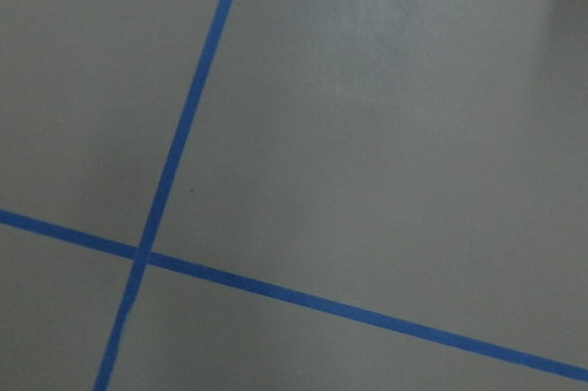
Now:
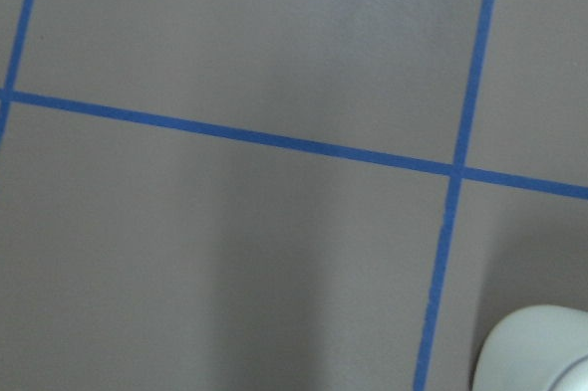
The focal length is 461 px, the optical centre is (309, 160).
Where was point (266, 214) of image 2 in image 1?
out of view
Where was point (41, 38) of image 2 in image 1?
[191, 193]
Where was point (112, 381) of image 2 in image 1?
out of view
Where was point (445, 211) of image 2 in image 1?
out of view
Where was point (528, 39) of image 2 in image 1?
out of view
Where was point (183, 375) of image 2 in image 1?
out of view
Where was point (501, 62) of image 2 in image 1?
out of view
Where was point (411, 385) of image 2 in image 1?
out of view
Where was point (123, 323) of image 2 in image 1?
out of view
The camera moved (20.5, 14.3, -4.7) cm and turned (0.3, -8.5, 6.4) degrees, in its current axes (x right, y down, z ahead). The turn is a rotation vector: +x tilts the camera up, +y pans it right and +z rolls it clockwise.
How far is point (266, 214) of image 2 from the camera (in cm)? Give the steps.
In image 1: out of view, so can't triangulate
Depth ≈ 38.9 cm
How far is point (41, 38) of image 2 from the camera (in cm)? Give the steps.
In image 1: (191, 193)
Lens distortion: small
Without the rotation = (191, 193) rotated by (-0.3, 8.5, -6.4) degrees = (266, 203)
Shift in x = 266 - 41 = 225 px
Pixels from centre = 266 - 309 = -43 px
Depth = (focal length * move right - pixels from centre * move ahead) / shift = (461 * 20.5 - (-43) * (-4.7)) / 225 = (9450.5 - 202.1) / 225 = 9248.4 / 225 = 41.1 cm
